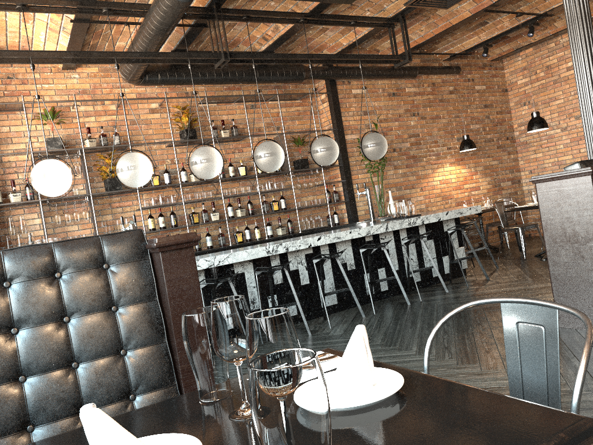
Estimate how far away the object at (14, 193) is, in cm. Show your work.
Endpoints: (12, 179), (15, 202)
Real size ≈ 27.4 cm
Size in pixels = sqrt((15 - 12)^2 + (202 - 179)^2) = 23 px
Focal length ≈ 510 px
Distance from the camera = focal length * real size / size in pixels = 510 * 27.4 / 23 = 607.6 cm
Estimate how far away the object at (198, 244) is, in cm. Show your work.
Endpoints: (196, 229), (198, 251)
Real size ≈ 29.8 cm
Size in pixels = sqrt((198 - 196)^2 + (251 - 229)^2) = 22 px
Distance from the camera = focal length * real size / size in pixels = 510 * 29.8 / 22 = 690.8 cm
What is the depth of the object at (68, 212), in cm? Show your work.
Endpoints: (65, 201), (70, 223)
Real size ≈ 26.8 cm
Size in pixels = sqrt((70 - 65)^2 + (223 - 201)^2) = 23 px
Distance from the camera = focal length * real size / size in pixels = 510 * 26.8 / 23 = 594.3 cm
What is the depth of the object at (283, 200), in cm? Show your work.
Endpoints: (281, 191), (284, 210)
Real size ≈ 28.9 cm
Size in pixels = sqrt((284 - 281)^2 + (210 - 191)^2) = 19 px
Distance from the camera = focal length * real size / size in pixels = 510 * 28.9 / 19 = 775.7 cm
